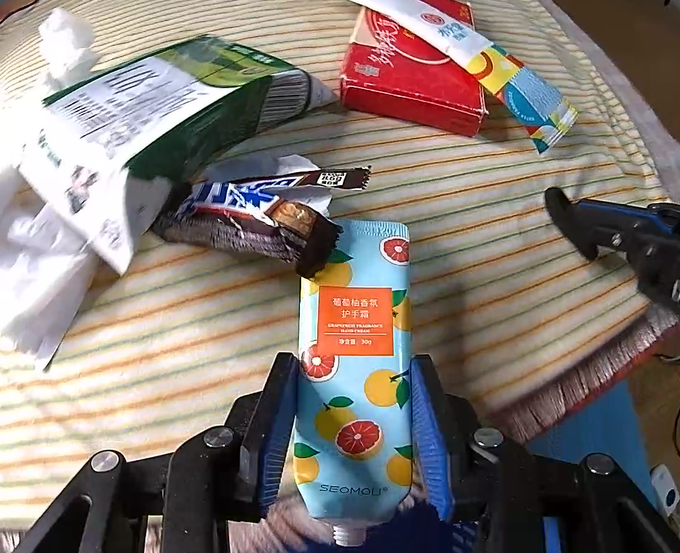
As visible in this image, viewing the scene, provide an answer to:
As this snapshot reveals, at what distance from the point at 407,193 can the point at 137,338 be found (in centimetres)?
14.1

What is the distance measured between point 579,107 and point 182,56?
0.267 meters

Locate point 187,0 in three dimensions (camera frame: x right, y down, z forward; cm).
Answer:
(-12.4, -21.8, 23.0)

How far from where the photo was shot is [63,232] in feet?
0.446

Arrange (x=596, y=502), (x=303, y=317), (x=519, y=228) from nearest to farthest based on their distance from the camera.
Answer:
(x=596, y=502), (x=303, y=317), (x=519, y=228)

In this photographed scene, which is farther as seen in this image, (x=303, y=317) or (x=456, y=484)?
(x=303, y=317)

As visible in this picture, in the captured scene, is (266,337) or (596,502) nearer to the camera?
(596,502)

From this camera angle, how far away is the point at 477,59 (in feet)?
0.602

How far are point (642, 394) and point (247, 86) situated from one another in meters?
0.671

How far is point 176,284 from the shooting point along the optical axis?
0.513 ft

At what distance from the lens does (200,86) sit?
0.146 metres

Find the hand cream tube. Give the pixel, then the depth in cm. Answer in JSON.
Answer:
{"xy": [354, 373], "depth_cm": 11.3}

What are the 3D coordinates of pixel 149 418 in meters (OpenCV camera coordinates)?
(-0.079, 0.059, 0.136)

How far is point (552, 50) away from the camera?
0.254 meters

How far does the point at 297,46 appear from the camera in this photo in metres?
0.214

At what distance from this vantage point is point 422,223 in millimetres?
177

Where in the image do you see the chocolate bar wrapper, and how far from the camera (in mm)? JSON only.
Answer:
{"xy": [250, 224], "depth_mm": 128}

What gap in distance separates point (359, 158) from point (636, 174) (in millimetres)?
210

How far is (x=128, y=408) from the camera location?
136mm
